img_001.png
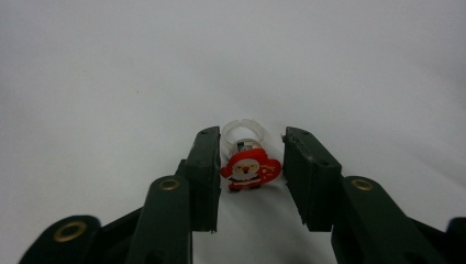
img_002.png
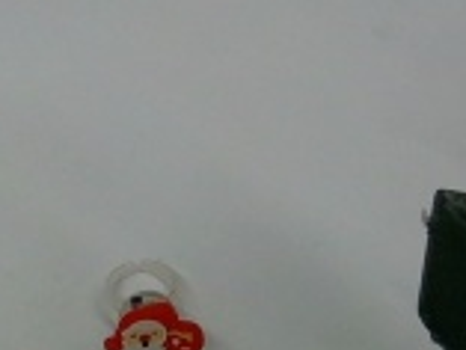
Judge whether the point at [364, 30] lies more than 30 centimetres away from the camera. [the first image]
No.
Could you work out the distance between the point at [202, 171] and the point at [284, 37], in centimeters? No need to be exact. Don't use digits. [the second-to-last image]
Eleven centimetres.
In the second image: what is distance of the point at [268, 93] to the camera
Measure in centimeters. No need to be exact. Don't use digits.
Twenty-three centimetres.
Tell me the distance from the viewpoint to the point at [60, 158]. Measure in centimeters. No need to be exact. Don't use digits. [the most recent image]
Twenty-one centimetres.
